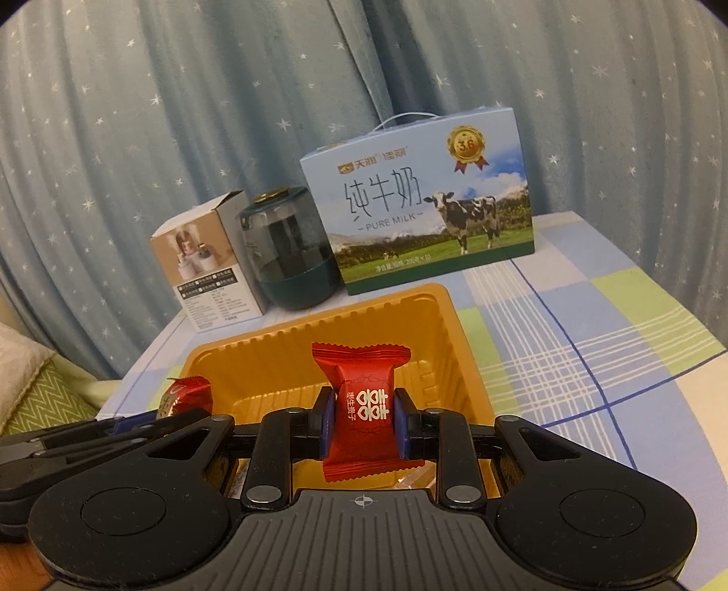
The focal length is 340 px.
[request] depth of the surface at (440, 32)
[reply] That's 0.406 meters.
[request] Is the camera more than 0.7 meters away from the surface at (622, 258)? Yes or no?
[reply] No
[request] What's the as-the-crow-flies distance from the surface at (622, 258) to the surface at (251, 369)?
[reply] Best guess: 0.477 meters.
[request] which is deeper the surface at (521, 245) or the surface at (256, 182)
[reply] The surface at (256, 182), I'd say.
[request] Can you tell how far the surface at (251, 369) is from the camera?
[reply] Roughly 0.334 meters from the viewpoint.
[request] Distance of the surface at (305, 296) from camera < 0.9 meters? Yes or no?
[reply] Yes
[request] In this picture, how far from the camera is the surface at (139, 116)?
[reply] Depth: 0.515 meters.
